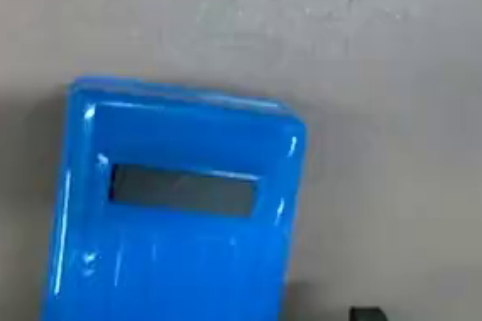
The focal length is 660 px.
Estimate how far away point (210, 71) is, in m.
0.17
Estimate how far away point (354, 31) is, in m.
0.17
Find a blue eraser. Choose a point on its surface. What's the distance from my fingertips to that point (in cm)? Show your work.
Where the fingertips would meet: pixel (162, 315), depth: about 15.6 cm
Blue eraser: pixel (180, 179), depth: about 13.7 cm
Ahead = object depth - fingertip depth = 13.7 - 15.6 = -1.9 cm
Right of the fingertips: about 0.5 cm
Down from the fingertips: about -3.5 cm
Distance = sqrt(ahead^2 + right^2 + down^2) = sqrt((-1.9)^2 + 0.5^2 + (-3.5)^2) = 4.0 cm
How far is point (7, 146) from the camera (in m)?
0.17
